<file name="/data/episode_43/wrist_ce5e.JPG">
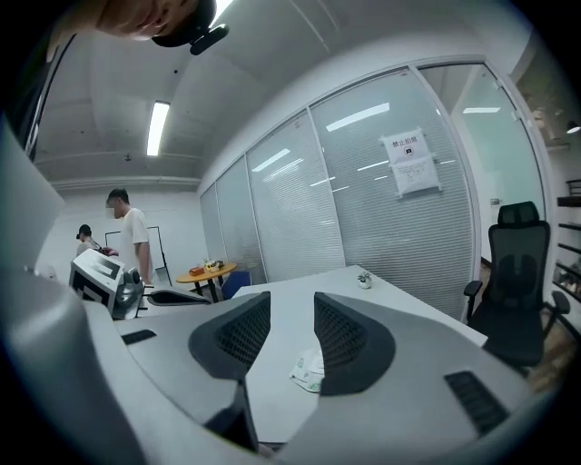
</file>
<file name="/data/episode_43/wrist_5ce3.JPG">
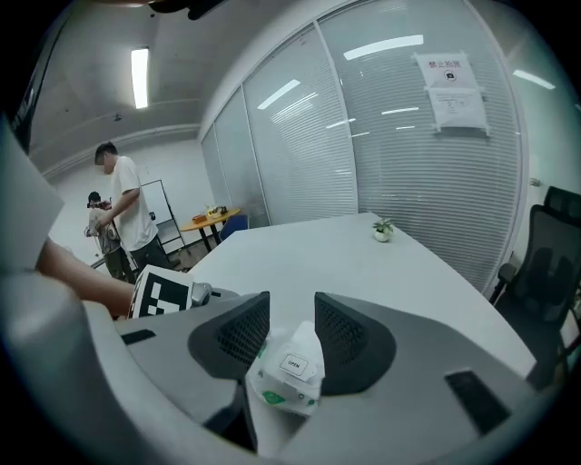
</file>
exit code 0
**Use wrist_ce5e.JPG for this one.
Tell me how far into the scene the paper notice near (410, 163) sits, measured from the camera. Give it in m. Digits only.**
0.790

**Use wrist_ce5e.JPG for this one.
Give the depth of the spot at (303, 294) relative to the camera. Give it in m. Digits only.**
0.805

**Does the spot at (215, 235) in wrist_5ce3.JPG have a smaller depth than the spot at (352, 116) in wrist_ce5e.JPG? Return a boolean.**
false

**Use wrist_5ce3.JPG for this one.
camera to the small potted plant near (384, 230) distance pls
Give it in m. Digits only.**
0.475

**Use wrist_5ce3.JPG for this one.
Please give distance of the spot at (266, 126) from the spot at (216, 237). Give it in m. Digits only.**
1.697

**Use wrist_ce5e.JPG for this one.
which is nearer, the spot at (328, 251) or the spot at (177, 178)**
spot at (328, 251)

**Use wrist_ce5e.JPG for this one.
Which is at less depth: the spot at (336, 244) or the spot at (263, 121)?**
spot at (336, 244)

